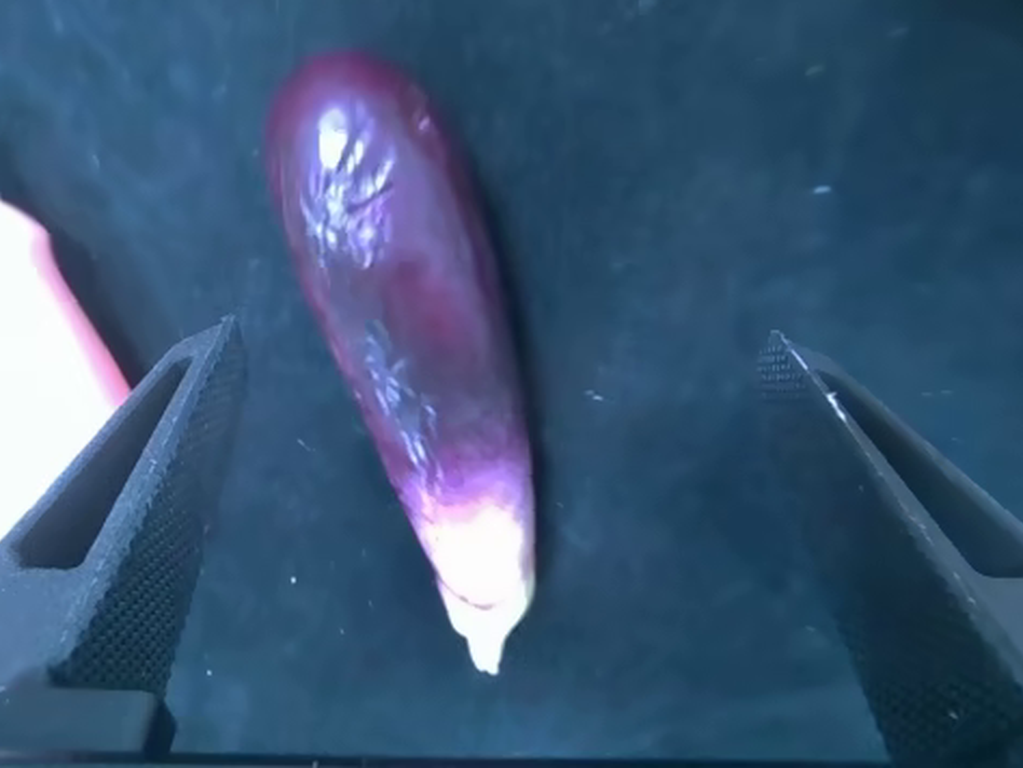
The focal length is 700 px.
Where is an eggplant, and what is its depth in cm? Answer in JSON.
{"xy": [367, 173], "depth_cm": 13.9}
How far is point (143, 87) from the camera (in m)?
0.168
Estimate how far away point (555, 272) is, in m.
0.180
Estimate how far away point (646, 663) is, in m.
0.219
